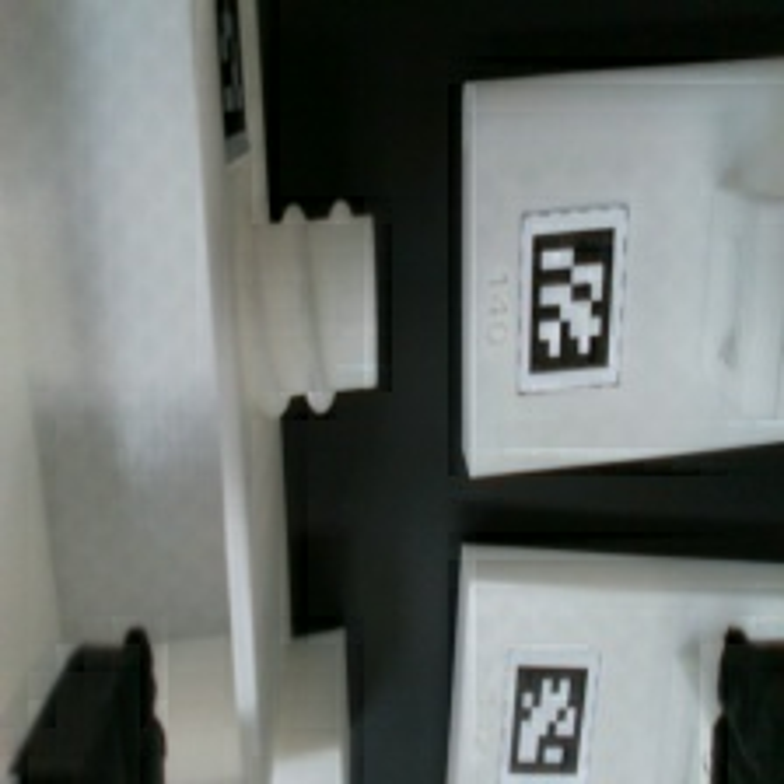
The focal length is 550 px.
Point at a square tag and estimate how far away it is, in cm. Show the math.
Location: (572, 278)
Edges: (524, 297), (621, 300)
Span in pixels = sqrt((621 - 524)**2 + (300 - 297)**2) = 97 px
True span ~ 2.4 cm
Depth = focal length * true span / span in pixels = 550 * 2.4 / 97 = 13.6 cm
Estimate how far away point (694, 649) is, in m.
0.152
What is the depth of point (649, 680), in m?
0.153
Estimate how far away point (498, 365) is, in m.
0.135
